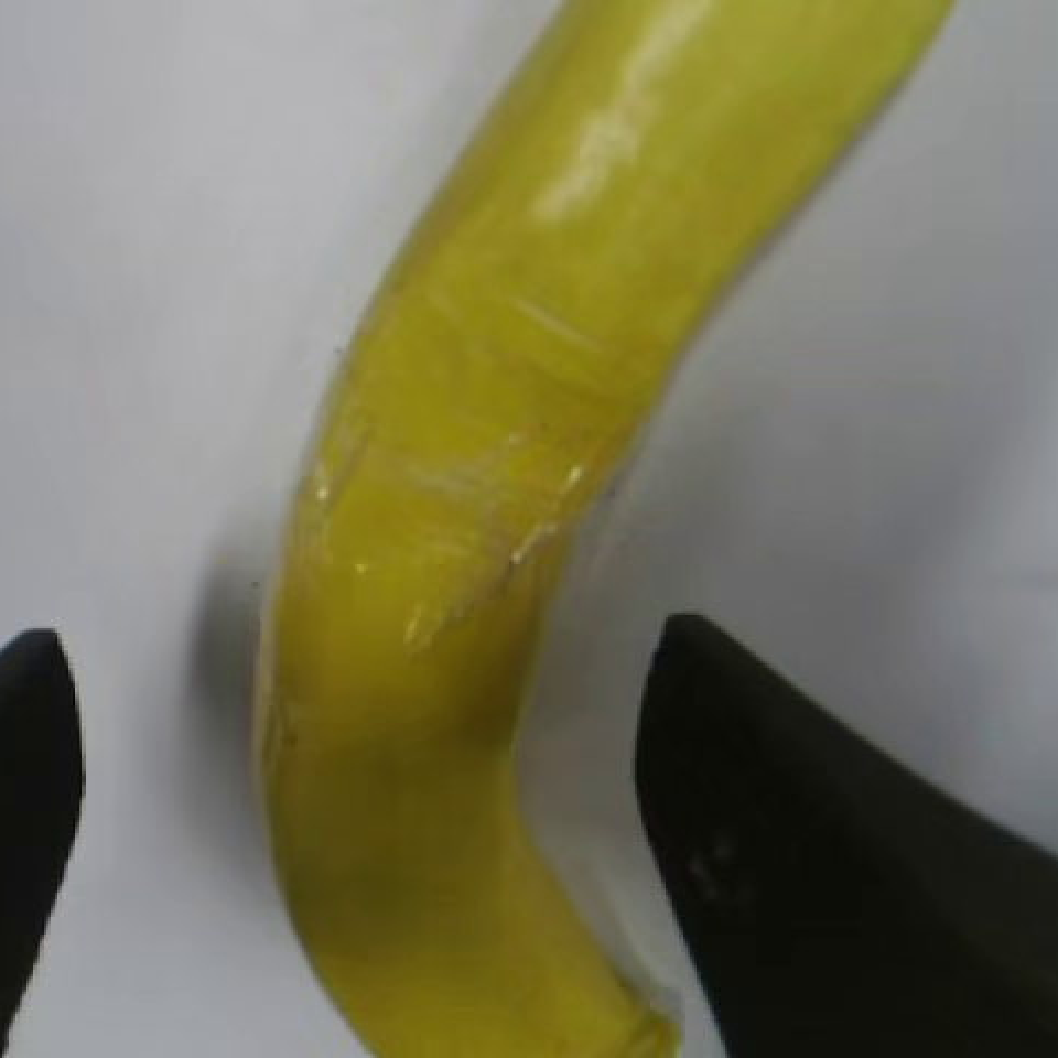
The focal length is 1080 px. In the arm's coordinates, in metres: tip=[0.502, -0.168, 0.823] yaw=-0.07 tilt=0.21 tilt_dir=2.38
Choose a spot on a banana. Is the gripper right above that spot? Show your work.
Banana: at (457, 574)
Where the gripper would land: (384, 640)
Offset right in the image ≈ 0.009 m
Offset up in the image ≈ 0.009 m
Image right, in the arm's axes = (cos(yaw), sin(yaw)) = (cos(-0.07), sin(-0.07)) = (0.998, -0.070)
Image up, in the arm's axes = (-sin(yaw), cos(yaw)) = (0.070, 0.998)
Move = offset right × image right + offset up × image up = 0.009 × (0.998, -0.070) + 0.009 × (0.070, 0.998) = (0.010, 0.008) m
Target = tip + move = (0.502, -0.168) + (0.010, 0.008) = (0.512, -0.160) m
Length of the move = √(0.010² + 0.008²) = 0.013 m
Lined up (within 0.02 m)? 0.013 < 0.02, so yes
